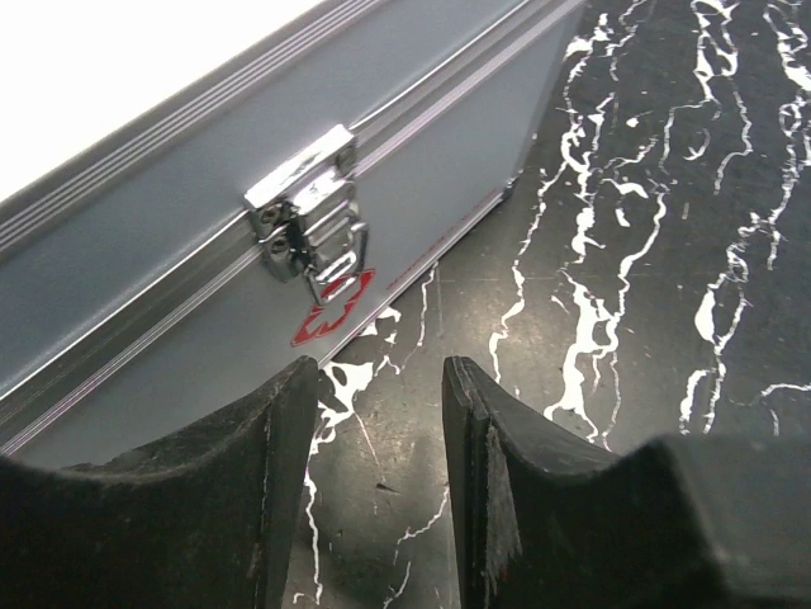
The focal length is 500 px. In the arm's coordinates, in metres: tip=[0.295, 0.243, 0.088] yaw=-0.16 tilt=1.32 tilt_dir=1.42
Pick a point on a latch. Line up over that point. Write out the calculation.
Latch: at (304, 209)
Spot straight below the gripper: (384, 418)
Error right in the picture ~ -0.015 m
Error up in the picture ~ 0.020 m
Picture right, in the arm's axes = (cos(yaw), sin(yaw)) = (cos(-0.16), sin(-0.16)) = (0.987, -0.159)
Picture up, in the arm's axes = (-sin(yaw), cos(yaw)) = (0.159, 0.987)
Move = error right * picture right + error up * picture up = -0.015 * (0.987, -0.159) + 0.020 * (0.159, 0.987) = (-0.012, 0.022) m
Goal = tip + move = (0.295, 0.243) + (-0.012, 0.022) = (0.283, 0.265) m
Length of the move = sqrt((-0.012)**2 + 0.022**2) = 0.025 m
Lined up before moving (within 0.02 m)? 0.025 >= 0.02, so no
